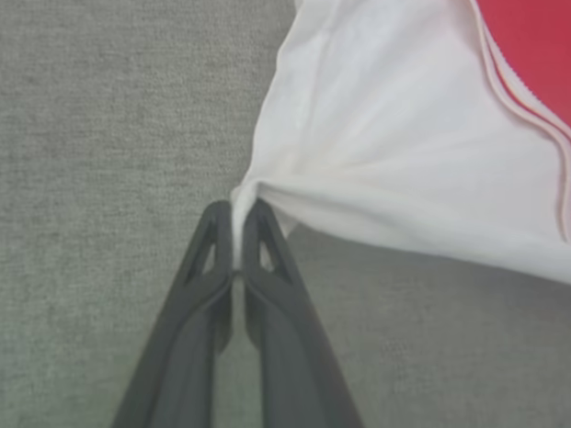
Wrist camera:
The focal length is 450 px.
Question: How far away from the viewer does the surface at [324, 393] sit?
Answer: Approximately 6.4cm

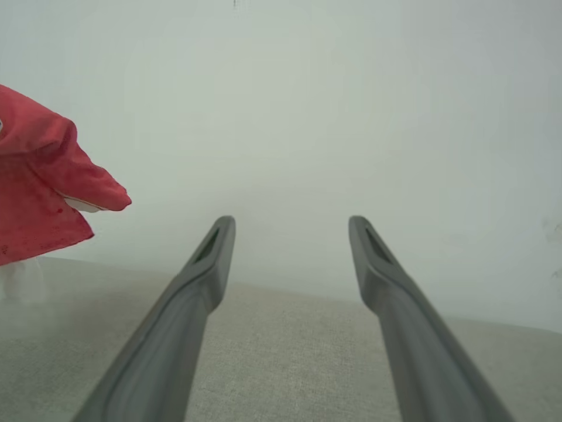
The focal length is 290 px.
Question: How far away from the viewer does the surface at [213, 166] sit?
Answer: Approximately 63.9cm

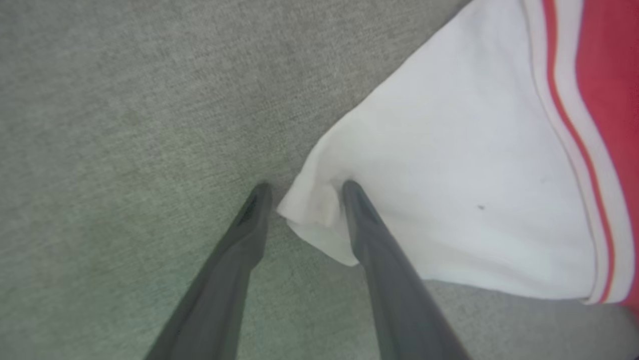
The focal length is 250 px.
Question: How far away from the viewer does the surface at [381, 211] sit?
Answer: Approximately 10.5cm

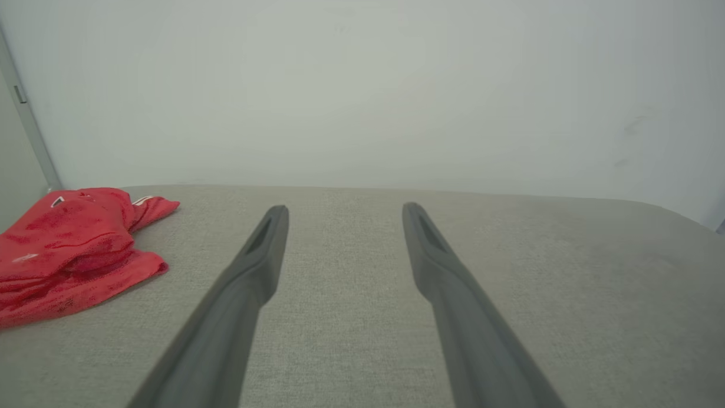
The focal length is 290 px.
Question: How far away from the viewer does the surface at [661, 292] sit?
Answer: Approximately 31.4cm

